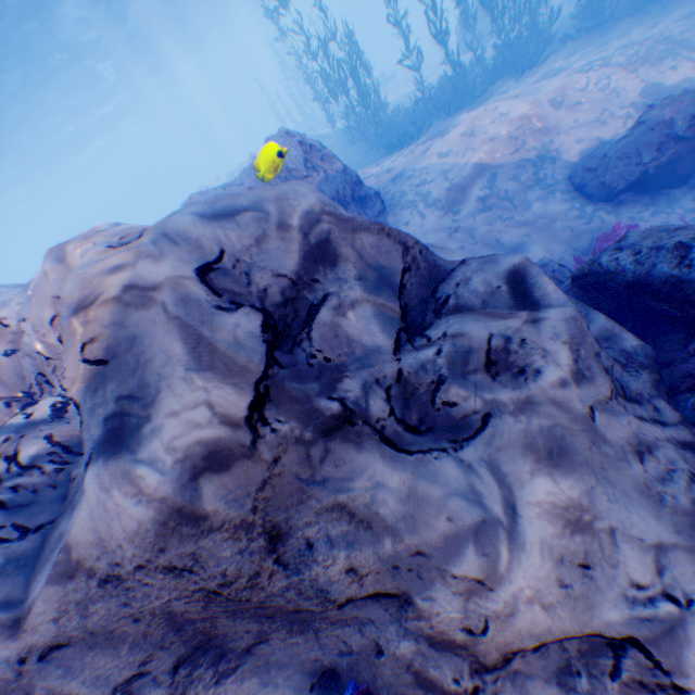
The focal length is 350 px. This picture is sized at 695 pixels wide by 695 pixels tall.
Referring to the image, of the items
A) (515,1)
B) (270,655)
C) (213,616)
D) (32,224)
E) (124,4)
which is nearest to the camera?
(213,616)

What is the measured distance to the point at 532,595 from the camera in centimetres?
187

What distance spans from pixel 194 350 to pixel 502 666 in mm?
2631

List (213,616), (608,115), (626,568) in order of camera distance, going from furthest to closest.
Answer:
(608,115)
(213,616)
(626,568)

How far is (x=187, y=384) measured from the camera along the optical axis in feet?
6.91

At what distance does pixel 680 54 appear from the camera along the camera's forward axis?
869 centimetres

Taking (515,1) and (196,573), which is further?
(515,1)

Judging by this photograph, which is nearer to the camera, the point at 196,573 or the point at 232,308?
the point at 196,573

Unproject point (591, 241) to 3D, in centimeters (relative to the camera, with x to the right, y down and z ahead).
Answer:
(502, -218, 715)

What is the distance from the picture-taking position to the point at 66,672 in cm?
208

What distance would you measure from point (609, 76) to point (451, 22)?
130 ft

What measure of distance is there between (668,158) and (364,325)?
7990 mm

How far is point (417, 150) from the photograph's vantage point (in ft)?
34.8

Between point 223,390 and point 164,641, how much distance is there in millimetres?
1713

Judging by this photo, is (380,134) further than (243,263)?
Yes

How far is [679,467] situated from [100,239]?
5.41 meters

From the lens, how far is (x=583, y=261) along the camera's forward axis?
6.73 metres

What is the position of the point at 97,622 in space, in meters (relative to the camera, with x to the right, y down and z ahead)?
(-1.46, 1.60, 2.02)

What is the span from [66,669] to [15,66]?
96.1 feet

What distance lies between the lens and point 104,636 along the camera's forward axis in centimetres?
210

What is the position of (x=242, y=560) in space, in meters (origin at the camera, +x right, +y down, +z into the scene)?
(-0.57, 1.16, 1.89)

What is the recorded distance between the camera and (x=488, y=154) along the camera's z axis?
8.96 metres

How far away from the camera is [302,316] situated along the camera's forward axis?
8.70 feet
